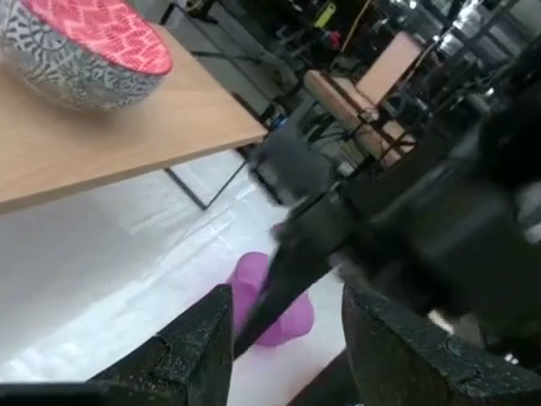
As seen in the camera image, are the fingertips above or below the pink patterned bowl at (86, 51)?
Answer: below
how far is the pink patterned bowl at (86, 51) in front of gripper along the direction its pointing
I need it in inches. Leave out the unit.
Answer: 6.2
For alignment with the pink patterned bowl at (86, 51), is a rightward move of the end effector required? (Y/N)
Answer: N
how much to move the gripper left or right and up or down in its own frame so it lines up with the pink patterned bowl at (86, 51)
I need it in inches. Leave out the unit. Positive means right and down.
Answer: -4.1, -2.9
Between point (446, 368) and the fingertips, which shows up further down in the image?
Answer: point (446, 368)
